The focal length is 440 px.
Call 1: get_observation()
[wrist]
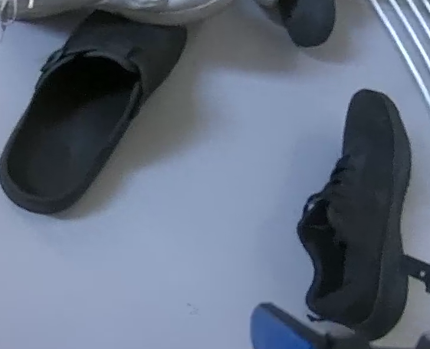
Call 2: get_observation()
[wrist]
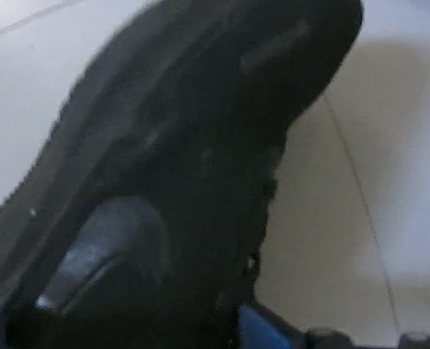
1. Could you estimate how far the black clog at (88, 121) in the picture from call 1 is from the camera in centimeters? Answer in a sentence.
The distance between the lens and the black clog at (88, 121) in the picture from call 1 is 41.7 cm.
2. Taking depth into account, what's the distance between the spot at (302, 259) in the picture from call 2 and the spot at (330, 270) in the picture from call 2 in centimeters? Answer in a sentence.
The direct distance between the spot at (302, 259) in the picture from call 2 and the spot at (330, 270) in the picture from call 2 works out to 1.7 cm.
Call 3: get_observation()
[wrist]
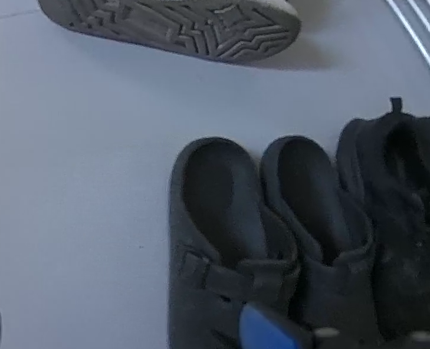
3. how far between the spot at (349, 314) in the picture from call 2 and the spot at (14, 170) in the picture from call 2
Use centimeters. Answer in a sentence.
Between the spot at (349, 314) in the picture from call 2 and the spot at (14, 170) in the picture from call 2, the distance is 21.0 cm.
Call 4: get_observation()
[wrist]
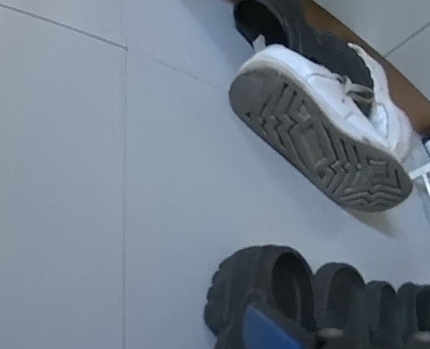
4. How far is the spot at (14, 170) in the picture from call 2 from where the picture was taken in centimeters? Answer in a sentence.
The depth at the spot at (14, 170) in the picture from call 2 is 24.4 cm.
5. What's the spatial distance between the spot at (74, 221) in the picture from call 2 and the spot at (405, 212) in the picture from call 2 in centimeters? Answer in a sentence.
Measured in 3D, the distance from the spot at (74, 221) in the picture from call 2 to the spot at (405, 212) in the picture from call 2 is 17.8 cm.
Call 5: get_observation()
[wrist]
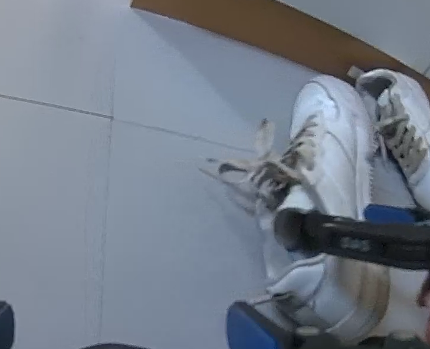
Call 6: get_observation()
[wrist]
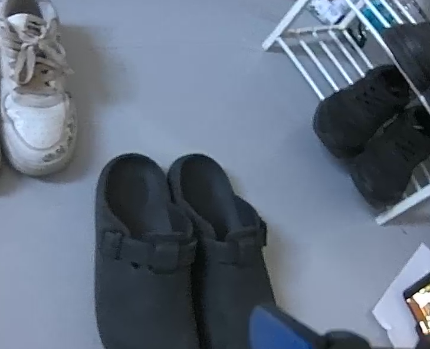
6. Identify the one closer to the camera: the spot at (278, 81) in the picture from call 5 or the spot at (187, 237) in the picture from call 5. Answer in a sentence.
Checking the spot at (278, 81) in the picture from call 5 against the spot at (187, 237) in the picture from call 5, the one with less depth is the spot at (187, 237) in the picture from call 5.
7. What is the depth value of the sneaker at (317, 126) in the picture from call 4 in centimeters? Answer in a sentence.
The sneaker at (317, 126) in the picture from call 4 sits 52.0 cm from the camera.
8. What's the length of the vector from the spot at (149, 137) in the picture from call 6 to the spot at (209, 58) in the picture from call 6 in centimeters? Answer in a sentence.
From the spot at (149, 137) in the picture from call 6 to the spot at (209, 58) in the picture from call 6 it is 23.2 cm.
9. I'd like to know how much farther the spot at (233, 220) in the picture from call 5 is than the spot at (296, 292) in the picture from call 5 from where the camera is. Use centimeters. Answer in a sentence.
Behind the spot at (296, 292) in the picture from call 5, at a greater camera distance, sits the spot at (233, 220) in the picture from call 5, by 9.9 cm.
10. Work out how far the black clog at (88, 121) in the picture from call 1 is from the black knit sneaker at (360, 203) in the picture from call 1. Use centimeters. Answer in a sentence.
The estimated distance from the black knit sneaker at (360, 203) in the picture from call 1 to the black clog at (88, 121) in the picture from call 1 is 29.5 cm.
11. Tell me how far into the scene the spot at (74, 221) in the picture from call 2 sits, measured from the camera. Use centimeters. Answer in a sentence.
From the look of it, the spot at (74, 221) in the picture from call 2 is 12.2 cm from the camera.
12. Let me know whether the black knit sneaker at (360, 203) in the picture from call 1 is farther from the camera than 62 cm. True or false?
false
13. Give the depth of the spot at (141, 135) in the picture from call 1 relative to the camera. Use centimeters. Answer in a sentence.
The spot at (141, 135) in the picture from call 1 appears at a camera distance of 47.1 cm.
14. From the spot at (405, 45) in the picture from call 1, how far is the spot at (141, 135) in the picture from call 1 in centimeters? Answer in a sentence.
The spot at (405, 45) in the picture from call 1 and the spot at (141, 135) in the picture from call 1 sit about 54.2 cm from each other.
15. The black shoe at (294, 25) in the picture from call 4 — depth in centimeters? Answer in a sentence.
The range from the camera to the black shoe at (294, 25) in the picture from call 4 is 58.4 cm.
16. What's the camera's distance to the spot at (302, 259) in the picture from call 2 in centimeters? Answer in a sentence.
The image puts the spot at (302, 259) in the picture from call 2 at a depth of 22.2 cm.
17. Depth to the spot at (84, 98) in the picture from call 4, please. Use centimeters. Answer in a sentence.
Relative to the camera, the spot at (84, 98) in the picture from call 4 sits at a depth of 39.8 cm.
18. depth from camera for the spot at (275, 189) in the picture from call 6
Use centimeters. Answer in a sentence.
The range from the camera to the spot at (275, 189) in the picture from call 6 is 71.1 cm.
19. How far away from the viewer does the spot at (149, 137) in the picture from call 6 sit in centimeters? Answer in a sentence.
The spot at (149, 137) in the picture from call 6 appears at a camera distance of 64.8 cm.
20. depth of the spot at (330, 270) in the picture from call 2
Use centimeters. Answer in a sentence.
The spot at (330, 270) in the picture from call 2 appears at a camera distance of 22.0 cm.
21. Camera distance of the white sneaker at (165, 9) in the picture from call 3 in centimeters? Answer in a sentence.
Measured from the camera, the white sneaker at (165, 9) in the picture from call 3 is 44.5 cm away.
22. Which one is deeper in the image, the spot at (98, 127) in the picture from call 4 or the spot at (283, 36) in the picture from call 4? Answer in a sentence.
Between the spot at (283, 36) in the picture from call 4 and the spot at (98, 127) in the picture from call 4, the one lying at greater depth is the spot at (283, 36) in the picture from call 4.
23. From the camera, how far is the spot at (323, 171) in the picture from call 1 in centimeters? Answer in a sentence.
The depth of the spot at (323, 171) in the picture from call 1 is 55.7 cm.
